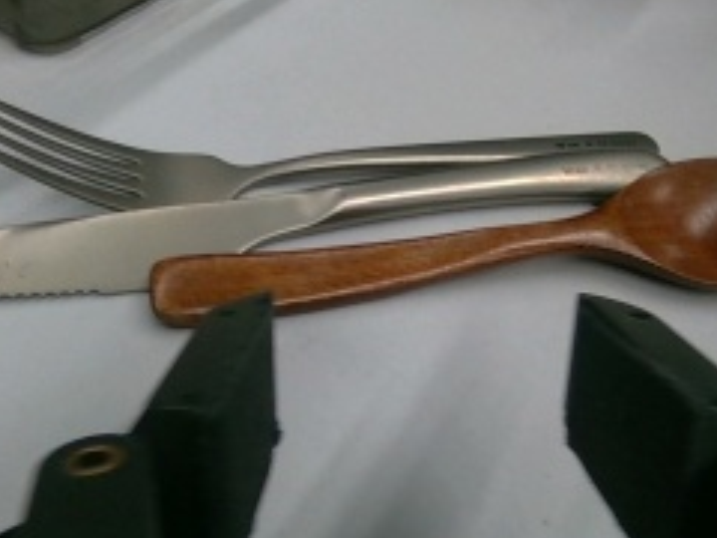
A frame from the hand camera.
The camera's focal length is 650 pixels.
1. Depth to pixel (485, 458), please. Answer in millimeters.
It's 136 millimeters away.
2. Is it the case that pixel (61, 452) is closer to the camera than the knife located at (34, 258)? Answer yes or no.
yes
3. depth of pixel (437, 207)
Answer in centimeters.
About 17.6 centimeters.
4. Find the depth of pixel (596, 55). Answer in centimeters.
24.0 centimeters, roughly.
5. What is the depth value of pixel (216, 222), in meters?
Close to 0.160 meters.
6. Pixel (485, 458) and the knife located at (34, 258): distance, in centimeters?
Somewhere around 10.9 centimeters.
